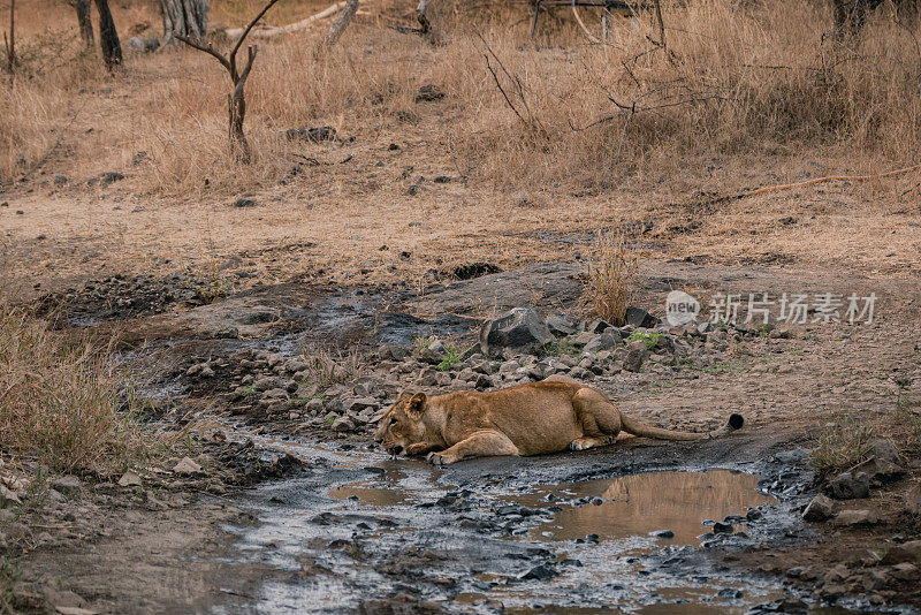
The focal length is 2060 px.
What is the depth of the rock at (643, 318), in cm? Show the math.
Edge pixels: (625, 313), (657, 323)
Actual size: about 27.9 cm
Apparent size = sqrt((657 - 625)^2 + (323 - 313)^2) = 34 px
Depth = focal length * actual size / apparent size = 2060 * 27.9 / 34 = 1690.4 cm
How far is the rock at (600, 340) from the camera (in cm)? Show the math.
Edge pixels: (587, 352), (617, 330)
Actual size: about 28.9 cm
Apparent size = sqrt((617 - 587)^2 + (352 - 330)^2) = 37 px
Depth = focal length * actual size / apparent size = 2060 * 28.9 / 37 = 1609.0 cm
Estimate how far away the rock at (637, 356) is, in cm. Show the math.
Edge pixels: (641, 340), (632, 372)
Actual size: about 24.5 cm
Apparent size = sqrt((641 - 632)^2 + (372 - 340)^2) = 33 px
Depth = focal length * actual size / apparent size = 2060 * 24.5 / 33 = 1529.4 cm
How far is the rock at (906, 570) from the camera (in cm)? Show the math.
Edge pixels: (892, 574), (920, 574)
Actual size: about 10.9 cm
Apparent size = 920 - 892 = 28 px
Depth = focal length * actual size / apparent size = 2060 * 10.9 / 28 = 801.9 cm
